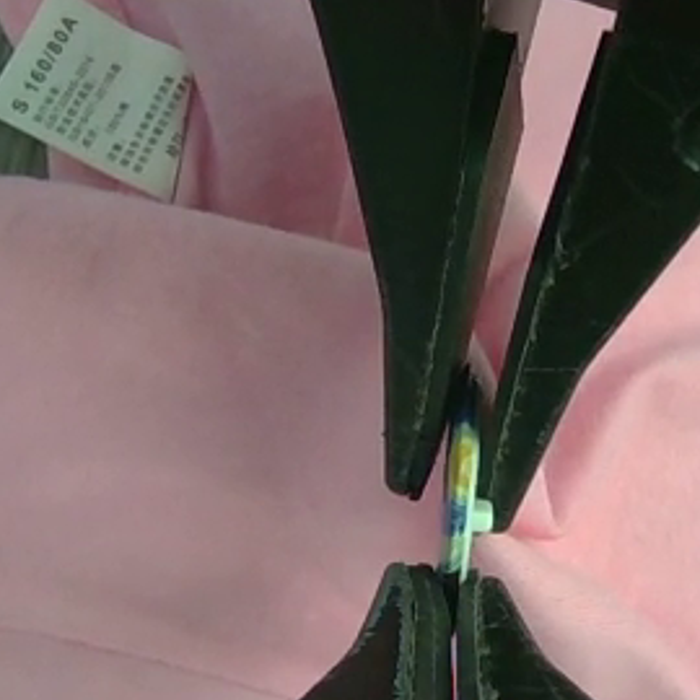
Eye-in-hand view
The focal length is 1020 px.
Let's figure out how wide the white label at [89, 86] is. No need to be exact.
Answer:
0.04 m
